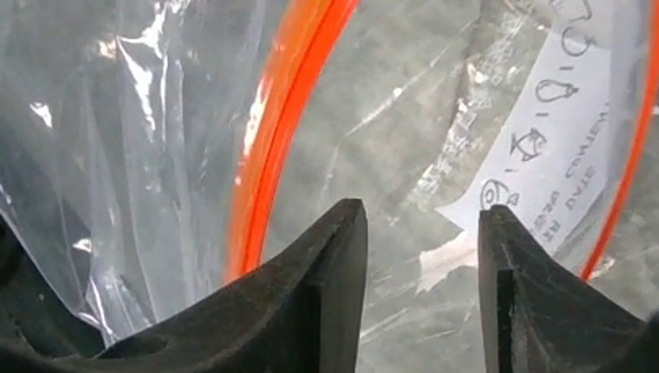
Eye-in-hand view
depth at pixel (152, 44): 28.9 centimetres
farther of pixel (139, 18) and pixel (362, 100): pixel (139, 18)
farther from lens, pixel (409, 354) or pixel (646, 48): pixel (409, 354)
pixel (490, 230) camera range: 12.0 centimetres
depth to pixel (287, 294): 9.5 centimetres
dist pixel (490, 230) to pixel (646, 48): 10.2 centimetres
